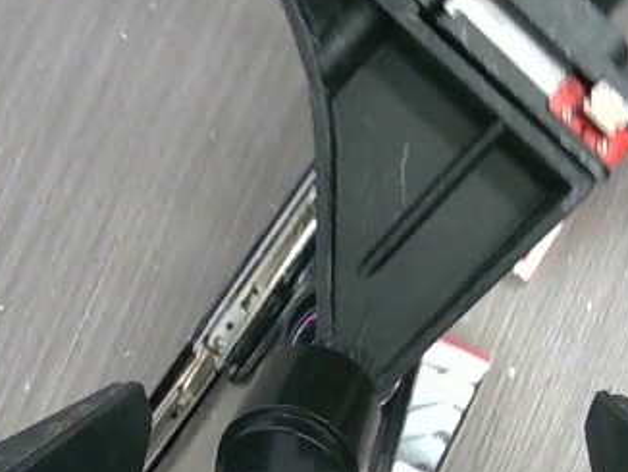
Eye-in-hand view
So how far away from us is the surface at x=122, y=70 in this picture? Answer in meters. Maybe 0.406 m.
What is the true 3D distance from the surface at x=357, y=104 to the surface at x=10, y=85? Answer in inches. Just about 11.5 in.
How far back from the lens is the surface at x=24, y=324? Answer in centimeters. It's about 39.0 cm away.
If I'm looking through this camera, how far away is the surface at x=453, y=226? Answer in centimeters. I'd say 17.3 cm.
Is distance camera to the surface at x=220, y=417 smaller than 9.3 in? No.
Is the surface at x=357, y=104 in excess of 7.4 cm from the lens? Yes.
